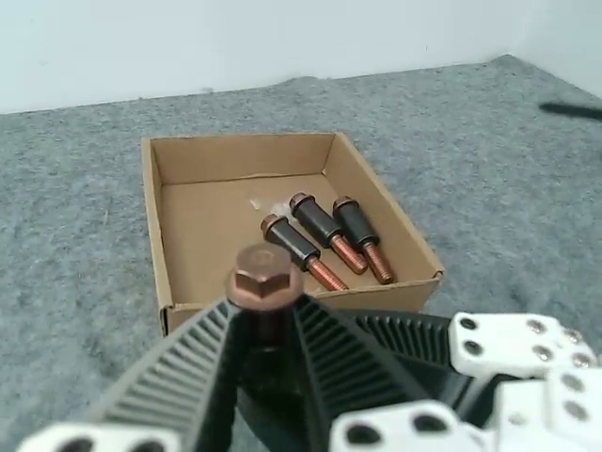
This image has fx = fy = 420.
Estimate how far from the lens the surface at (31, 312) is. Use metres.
It's 0.201 metres away.
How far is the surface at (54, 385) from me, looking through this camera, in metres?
Looks like 0.180 metres.
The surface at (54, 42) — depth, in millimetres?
About 358 millimetres.
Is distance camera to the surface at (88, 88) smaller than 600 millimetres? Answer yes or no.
Yes.
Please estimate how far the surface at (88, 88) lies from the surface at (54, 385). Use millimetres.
That's roughly 308 millimetres.
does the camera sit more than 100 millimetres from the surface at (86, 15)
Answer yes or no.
Yes.
